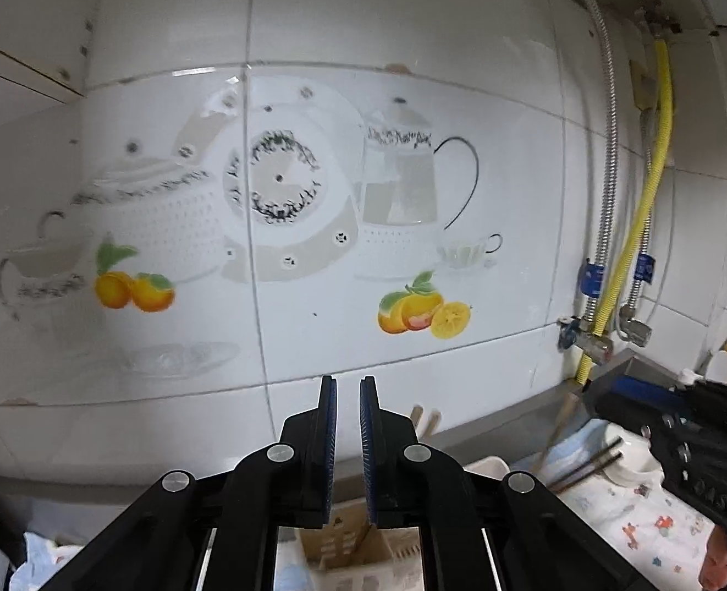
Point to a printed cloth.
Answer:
(635, 529)

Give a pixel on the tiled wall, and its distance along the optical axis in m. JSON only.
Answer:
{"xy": [509, 83], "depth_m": 0.262}

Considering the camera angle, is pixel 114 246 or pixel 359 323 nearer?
pixel 114 246

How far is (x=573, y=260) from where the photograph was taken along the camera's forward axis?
366 millimetres

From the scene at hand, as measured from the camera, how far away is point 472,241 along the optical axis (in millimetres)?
300

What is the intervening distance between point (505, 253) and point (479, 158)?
9.9 centimetres

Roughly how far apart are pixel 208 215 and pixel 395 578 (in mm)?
320

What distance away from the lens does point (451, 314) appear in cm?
31.7

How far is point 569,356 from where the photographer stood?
1.417 ft

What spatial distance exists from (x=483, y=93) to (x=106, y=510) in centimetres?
54.9

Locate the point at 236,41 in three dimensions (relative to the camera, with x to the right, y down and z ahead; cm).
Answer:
(-8.7, -18.0, 17.7)

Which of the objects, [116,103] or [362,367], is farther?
[362,367]

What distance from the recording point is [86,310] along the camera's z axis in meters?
0.19

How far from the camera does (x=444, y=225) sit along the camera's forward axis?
0.28m

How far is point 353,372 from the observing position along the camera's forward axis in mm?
298

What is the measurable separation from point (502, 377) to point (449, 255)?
0.604 ft

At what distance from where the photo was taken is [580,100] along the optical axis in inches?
11.84

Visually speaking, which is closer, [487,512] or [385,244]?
[487,512]

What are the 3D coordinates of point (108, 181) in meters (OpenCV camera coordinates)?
(-0.175, -0.080, 0.176)
